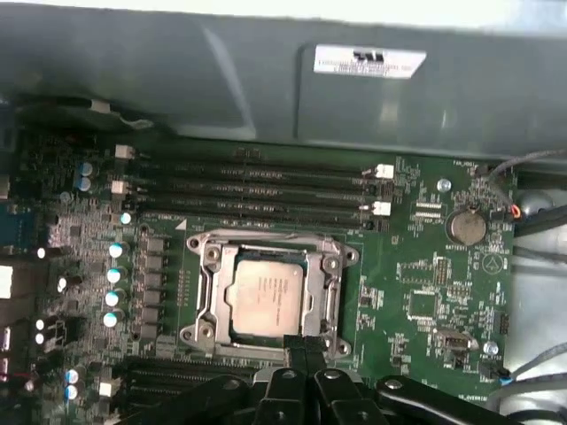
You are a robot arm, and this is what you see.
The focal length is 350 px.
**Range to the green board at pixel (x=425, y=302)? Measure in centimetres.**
21.1

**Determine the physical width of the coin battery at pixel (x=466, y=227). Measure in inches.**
0.9

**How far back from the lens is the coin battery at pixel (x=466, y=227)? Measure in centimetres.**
20.5

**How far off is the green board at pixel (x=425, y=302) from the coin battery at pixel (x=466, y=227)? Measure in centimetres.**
5.1

